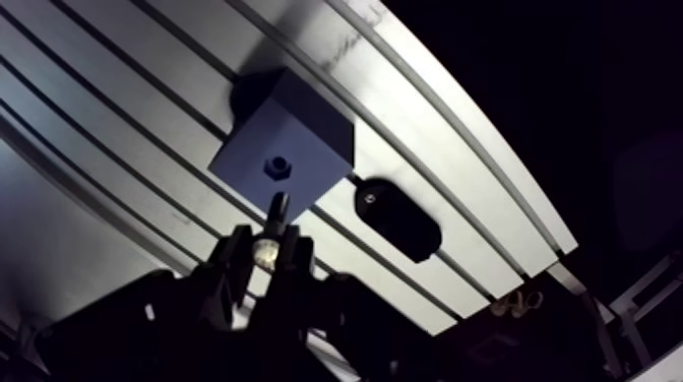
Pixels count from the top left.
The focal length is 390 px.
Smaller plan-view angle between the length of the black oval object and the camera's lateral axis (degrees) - 42°
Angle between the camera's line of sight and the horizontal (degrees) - 56°
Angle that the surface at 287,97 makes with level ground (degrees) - 90°
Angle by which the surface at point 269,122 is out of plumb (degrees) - 89°
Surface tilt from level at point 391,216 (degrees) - 27°
